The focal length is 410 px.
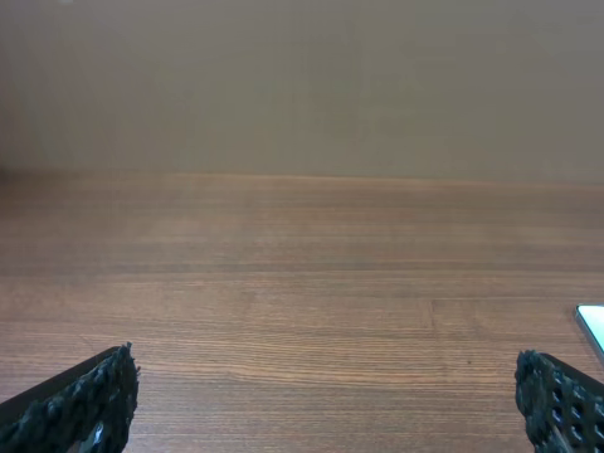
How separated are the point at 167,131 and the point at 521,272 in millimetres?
520

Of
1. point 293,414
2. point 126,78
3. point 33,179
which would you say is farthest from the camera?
point 33,179

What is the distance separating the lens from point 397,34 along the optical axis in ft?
1.72

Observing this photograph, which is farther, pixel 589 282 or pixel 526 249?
pixel 526 249

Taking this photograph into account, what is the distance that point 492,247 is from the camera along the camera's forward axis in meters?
0.45

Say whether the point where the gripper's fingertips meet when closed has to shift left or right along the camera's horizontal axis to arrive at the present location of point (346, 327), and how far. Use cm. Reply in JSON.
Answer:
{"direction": "right", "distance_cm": 3.2}

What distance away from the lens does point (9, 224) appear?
20.93 inches

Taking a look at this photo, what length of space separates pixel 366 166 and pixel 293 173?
0.373 feet

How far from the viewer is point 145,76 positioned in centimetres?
59.2

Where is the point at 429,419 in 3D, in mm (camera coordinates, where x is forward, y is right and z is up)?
(267, 86, -130)

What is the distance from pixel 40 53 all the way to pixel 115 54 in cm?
10.6

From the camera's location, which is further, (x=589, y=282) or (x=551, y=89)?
(x=551, y=89)

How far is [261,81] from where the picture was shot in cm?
57.5

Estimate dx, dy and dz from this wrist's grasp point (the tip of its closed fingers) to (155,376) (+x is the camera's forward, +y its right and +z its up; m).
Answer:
(0.217, -0.115, -0.078)

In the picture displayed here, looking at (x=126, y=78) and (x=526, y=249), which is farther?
(x=126, y=78)

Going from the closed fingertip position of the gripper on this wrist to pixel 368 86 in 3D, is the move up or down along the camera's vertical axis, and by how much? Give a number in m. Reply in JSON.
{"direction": "up", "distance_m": 0.229}

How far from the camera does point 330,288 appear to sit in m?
0.40

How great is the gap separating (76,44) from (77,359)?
17.84 inches

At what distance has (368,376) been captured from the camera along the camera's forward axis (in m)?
0.30

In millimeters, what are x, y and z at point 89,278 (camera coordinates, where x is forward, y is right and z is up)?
(426, -211, -53)

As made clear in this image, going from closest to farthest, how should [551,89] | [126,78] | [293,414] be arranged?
[293,414]
[551,89]
[126,78]

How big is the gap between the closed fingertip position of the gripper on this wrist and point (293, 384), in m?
0.22

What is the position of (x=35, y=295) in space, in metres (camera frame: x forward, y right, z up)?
(0.405, -0.250, -0.065)

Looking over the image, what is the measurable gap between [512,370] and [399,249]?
182 mm

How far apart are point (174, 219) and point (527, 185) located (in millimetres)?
507

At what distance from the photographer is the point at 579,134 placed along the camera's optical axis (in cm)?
55.6

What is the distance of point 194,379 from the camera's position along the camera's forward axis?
30.8 centimetres
